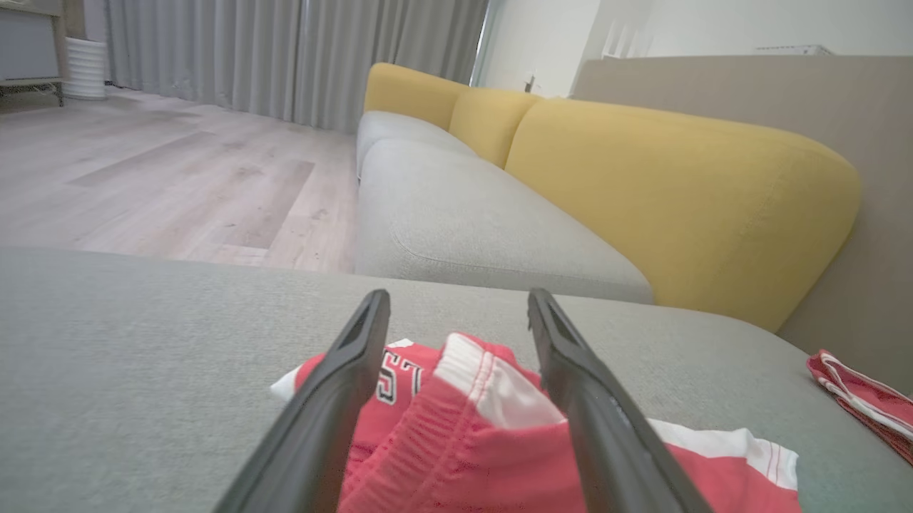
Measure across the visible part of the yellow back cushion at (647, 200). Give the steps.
Actual span ≈ 112.6 cm
Edges: (505, 166), (839, 246)
Span in the image = sqrt((839 - 505)^2 + (246 - 166)^2) = 343 px
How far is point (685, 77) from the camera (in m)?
1.115
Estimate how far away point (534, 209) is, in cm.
87.1
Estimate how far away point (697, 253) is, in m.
0.678
